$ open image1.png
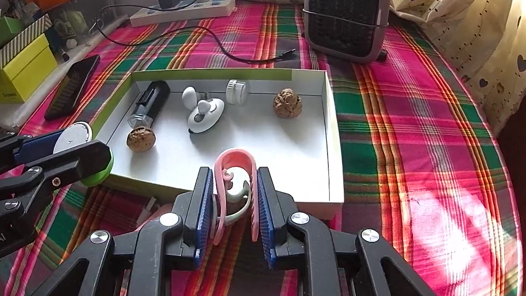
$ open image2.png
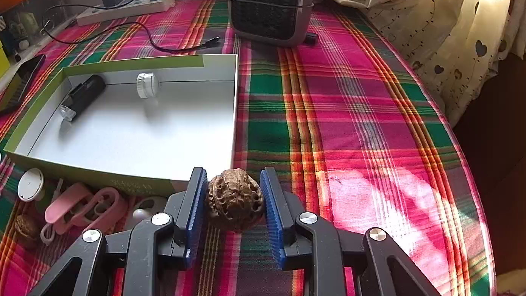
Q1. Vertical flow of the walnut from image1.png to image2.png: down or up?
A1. down

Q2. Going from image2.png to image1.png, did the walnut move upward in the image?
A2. yes

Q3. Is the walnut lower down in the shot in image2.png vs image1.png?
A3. yes

